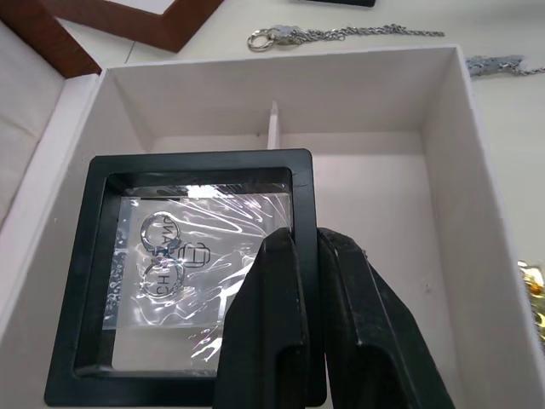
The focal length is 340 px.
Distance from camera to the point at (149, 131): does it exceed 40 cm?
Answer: No.
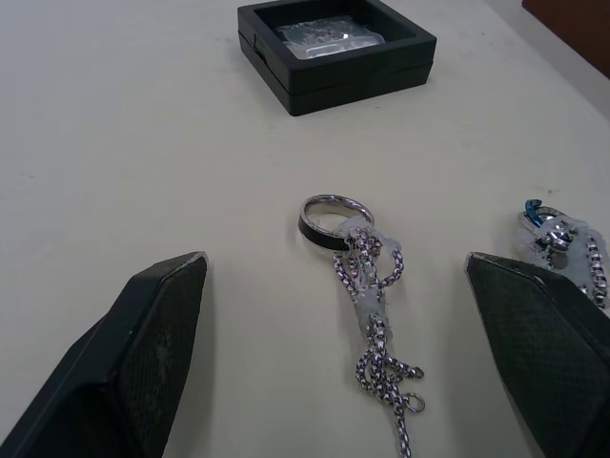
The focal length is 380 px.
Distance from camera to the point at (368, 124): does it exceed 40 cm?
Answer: No.
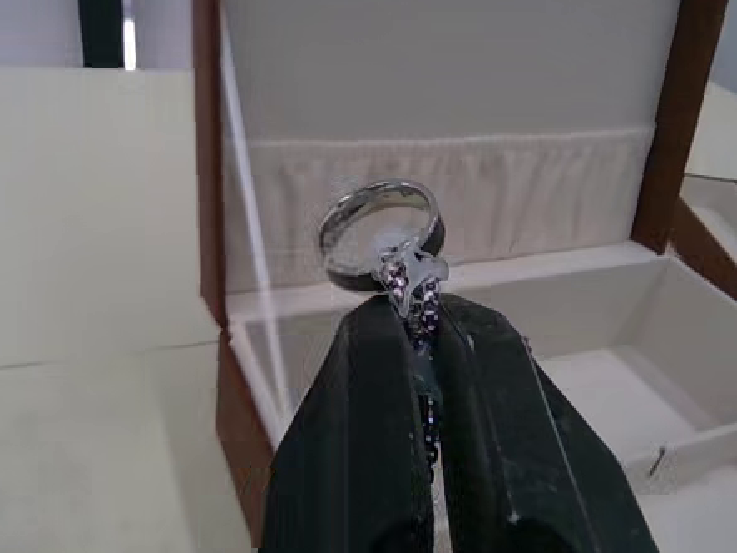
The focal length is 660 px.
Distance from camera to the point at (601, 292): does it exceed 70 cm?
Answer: No.
